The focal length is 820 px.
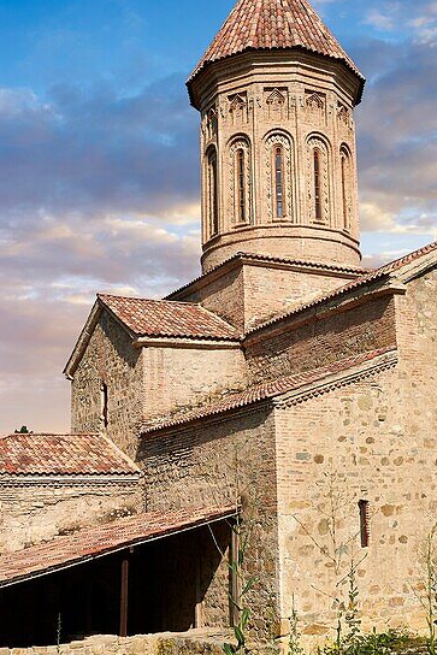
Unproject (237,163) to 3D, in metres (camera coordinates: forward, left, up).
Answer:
(17.81, -0.44, 3.49)

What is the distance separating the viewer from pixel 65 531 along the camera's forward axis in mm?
14935

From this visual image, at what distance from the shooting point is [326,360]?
1349 cm

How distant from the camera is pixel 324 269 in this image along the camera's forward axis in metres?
16.7

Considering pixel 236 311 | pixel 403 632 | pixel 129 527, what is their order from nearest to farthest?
pixel 403 632 < pixel 129 527 < pixel 236 311

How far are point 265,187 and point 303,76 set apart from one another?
2.57 metres

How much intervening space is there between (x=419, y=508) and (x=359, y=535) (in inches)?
46.2

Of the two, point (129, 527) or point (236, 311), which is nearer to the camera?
point (129, 527)

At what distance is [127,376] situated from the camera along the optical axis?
16.4 m

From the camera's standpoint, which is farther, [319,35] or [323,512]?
[319,35]

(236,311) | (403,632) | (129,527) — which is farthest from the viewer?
(236,311)

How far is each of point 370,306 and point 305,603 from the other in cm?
467

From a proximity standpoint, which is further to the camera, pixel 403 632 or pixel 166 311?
pixel 166 311

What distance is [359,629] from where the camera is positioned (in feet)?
33.9

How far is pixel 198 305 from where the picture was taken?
1768 centimetres

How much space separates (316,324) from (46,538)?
610 cm

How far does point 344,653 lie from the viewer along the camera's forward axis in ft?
29.2

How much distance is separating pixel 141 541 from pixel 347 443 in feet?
10.1

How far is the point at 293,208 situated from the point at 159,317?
3.55 metres

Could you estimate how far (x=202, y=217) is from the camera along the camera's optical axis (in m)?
18.6

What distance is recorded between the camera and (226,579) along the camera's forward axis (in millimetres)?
11660

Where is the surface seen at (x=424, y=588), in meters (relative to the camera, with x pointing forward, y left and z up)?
(11.02, -2.84, -3.60)

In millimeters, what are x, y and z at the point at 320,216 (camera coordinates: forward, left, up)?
(17340, -2170, 2339)
